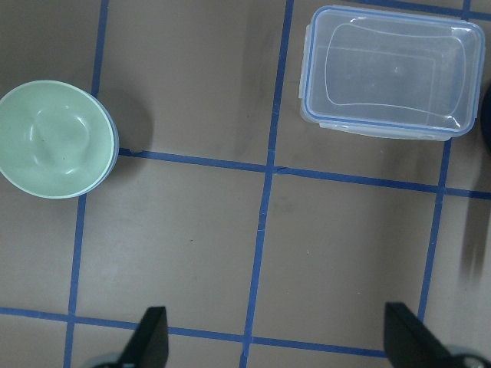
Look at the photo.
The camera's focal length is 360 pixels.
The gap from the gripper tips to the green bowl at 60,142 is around 415 mm.
